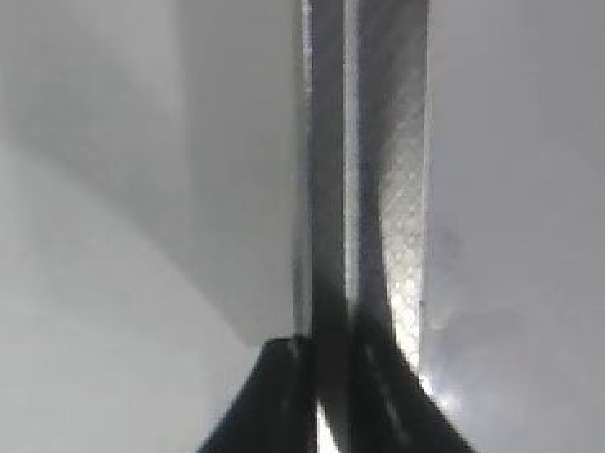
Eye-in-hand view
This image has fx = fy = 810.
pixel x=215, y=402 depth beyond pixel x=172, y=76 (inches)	1
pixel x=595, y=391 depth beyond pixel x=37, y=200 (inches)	1
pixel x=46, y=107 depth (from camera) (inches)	4
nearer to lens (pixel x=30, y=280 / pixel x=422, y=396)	pixel x=422, y=396
